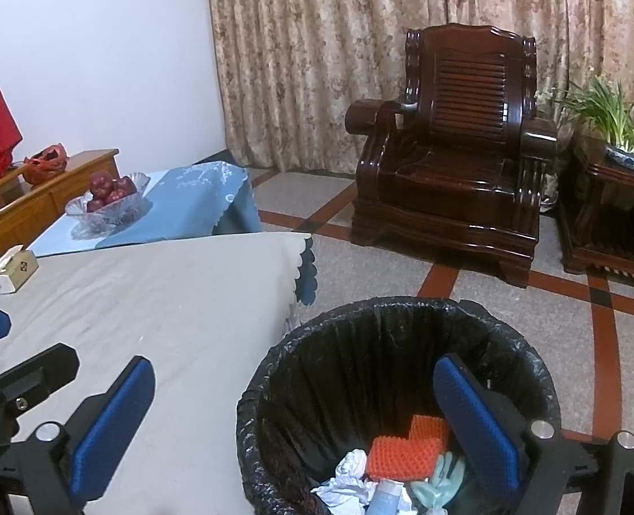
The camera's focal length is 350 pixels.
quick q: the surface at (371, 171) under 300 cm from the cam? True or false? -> true
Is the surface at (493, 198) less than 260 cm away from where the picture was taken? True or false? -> true
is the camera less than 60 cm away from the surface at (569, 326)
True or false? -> false
